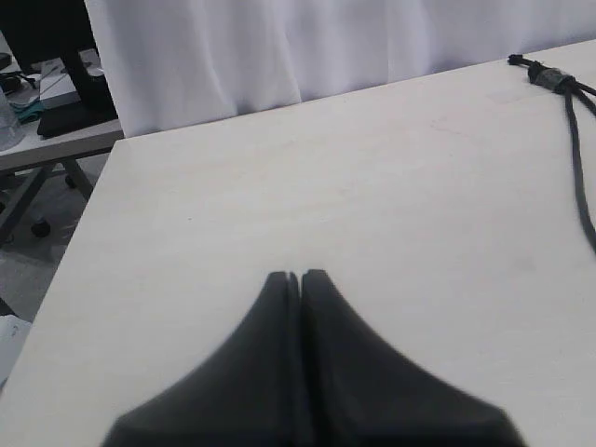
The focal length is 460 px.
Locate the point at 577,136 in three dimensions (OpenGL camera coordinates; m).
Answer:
(0.288, 0.068, -0.474)

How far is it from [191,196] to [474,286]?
312 millimetres

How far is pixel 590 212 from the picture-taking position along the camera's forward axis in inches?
14.93

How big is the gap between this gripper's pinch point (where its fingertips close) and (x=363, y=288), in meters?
0.244

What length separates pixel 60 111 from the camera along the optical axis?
32.00 inches

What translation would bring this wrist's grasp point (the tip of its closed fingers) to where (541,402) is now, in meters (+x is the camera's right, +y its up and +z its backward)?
(0.137, -0.082, -0.143)

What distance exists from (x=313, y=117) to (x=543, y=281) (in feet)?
1.233

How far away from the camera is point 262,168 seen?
53.9cm

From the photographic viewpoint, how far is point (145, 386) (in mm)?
319

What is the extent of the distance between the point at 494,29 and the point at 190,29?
431 mm

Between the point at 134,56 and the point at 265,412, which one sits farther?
the point at 134,56

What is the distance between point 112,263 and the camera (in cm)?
44.0

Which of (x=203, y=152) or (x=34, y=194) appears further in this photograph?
(x=34, y=194)

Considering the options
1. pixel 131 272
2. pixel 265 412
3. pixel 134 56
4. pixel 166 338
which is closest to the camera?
pixel 265 412

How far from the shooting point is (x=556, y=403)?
261 mm

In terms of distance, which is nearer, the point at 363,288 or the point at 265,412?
the point at 265,412

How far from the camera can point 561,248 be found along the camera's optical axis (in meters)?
0.354

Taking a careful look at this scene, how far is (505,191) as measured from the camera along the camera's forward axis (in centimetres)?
42.1

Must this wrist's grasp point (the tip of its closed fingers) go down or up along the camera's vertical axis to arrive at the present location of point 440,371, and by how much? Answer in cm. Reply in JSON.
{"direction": "down", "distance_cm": 7.3}

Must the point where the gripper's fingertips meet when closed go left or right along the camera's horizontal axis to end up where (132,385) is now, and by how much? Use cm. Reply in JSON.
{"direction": "left", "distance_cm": 11.5}

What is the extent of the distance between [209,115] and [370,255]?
0.398 meters

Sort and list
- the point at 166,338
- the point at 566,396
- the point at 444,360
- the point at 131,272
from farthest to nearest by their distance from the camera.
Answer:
the point at 131,272 > the point at 166,338 > the point at 444,360 > the point at 566,396

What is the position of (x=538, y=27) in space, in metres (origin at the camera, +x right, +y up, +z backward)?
(0.354, 0.256, -0.676)

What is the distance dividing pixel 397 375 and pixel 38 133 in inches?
32.36

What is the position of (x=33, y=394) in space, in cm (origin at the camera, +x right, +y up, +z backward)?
(-18.7, -13.6, -33.0)

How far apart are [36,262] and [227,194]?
5.349 ft

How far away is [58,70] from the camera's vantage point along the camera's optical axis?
3.175ft
